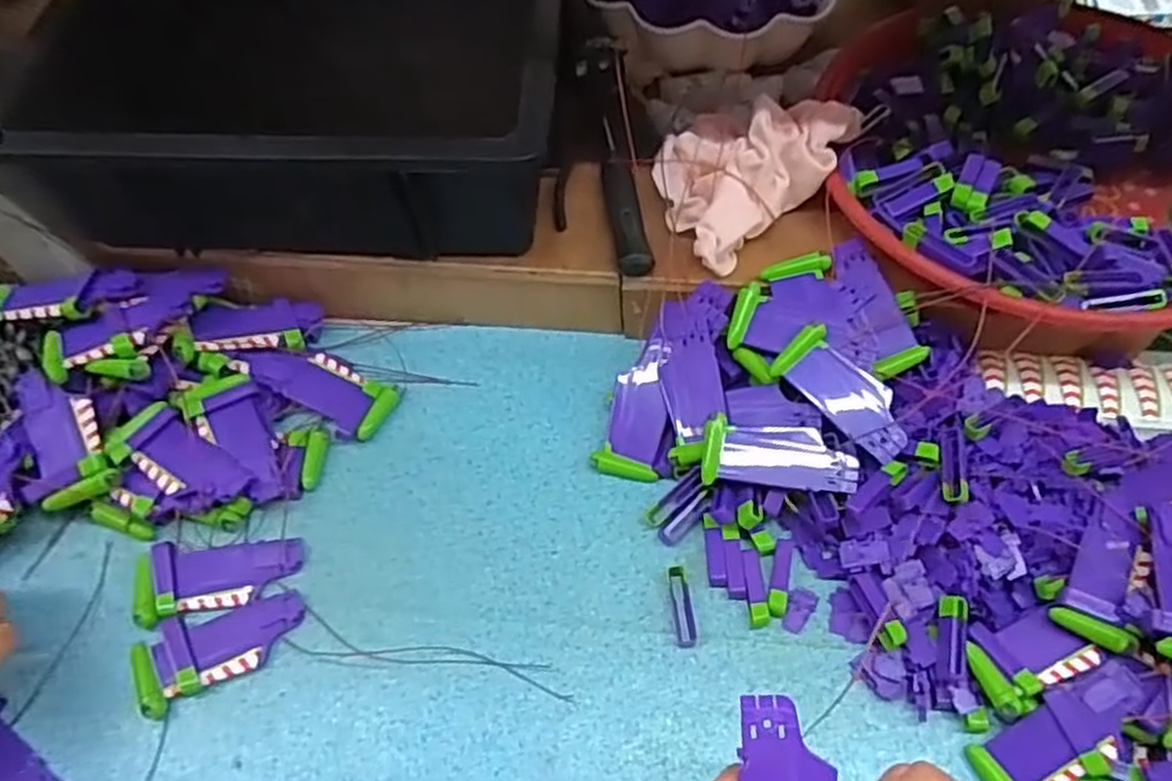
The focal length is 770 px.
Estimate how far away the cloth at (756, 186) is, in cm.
49.8
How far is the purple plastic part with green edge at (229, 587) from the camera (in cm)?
44.6
